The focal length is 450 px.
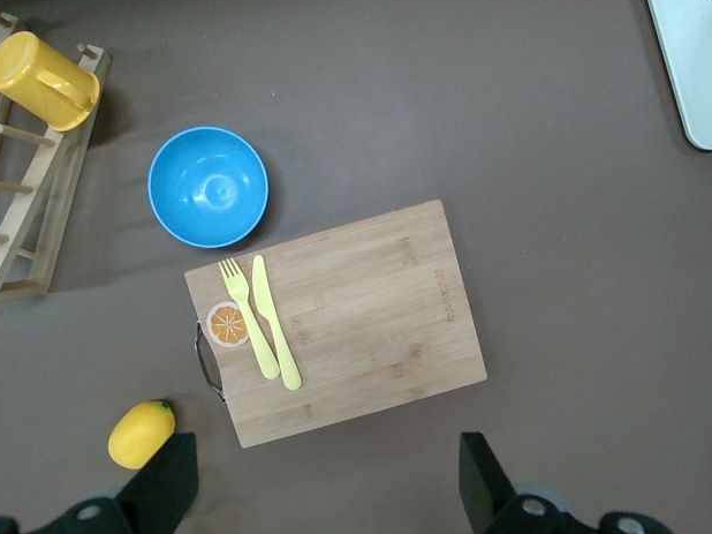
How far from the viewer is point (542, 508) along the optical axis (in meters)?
0.101

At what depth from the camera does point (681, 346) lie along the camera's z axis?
57.8cm

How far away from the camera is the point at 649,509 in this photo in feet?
1.949

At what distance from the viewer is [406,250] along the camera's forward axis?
547mm

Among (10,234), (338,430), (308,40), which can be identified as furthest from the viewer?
(338,430)

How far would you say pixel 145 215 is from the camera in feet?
1.807

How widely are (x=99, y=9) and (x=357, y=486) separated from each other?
67.1 centimetres

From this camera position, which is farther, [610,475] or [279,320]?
[610,475]

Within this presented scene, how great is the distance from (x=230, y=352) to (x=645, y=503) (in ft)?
1.932

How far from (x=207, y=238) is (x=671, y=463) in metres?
0.669

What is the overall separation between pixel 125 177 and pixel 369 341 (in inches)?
14.27

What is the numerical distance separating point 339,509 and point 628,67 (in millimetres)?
673

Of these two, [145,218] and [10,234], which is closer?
[10,234]

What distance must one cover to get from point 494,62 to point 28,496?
2.659 feet

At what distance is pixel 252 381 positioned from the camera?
55.5 cm

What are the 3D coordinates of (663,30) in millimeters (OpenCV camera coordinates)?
(375, -289, 545)

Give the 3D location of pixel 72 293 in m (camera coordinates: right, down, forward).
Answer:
(-0.356, 0.033, 0.556)

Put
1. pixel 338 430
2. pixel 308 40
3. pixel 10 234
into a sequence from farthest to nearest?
pixel 338 430
pixel 308 40
pixel 10 234

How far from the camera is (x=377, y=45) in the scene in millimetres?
542

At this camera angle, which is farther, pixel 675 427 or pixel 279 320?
pixel 675 427

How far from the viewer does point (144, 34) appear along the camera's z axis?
0.535 metres

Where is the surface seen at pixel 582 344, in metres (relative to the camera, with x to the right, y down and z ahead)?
(0.294, 0.100, 0.575)

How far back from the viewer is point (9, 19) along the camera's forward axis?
51.7 centimetres
